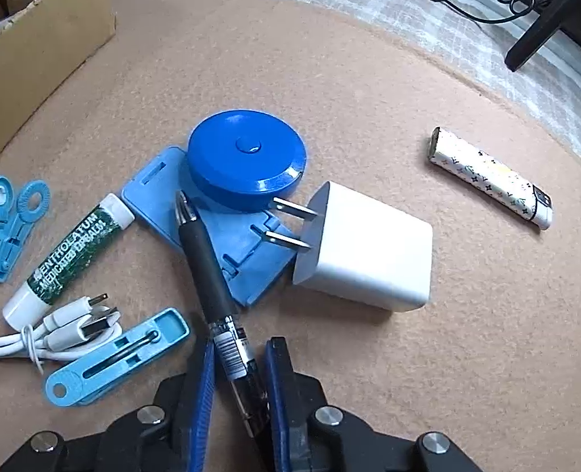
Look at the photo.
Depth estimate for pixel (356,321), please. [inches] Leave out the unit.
5.2
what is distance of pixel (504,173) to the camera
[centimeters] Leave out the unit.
16.0
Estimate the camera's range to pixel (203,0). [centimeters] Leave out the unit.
21.1
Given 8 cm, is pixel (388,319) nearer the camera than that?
no
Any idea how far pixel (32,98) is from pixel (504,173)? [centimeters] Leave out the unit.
26.2
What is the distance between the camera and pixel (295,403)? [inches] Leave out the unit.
3.2
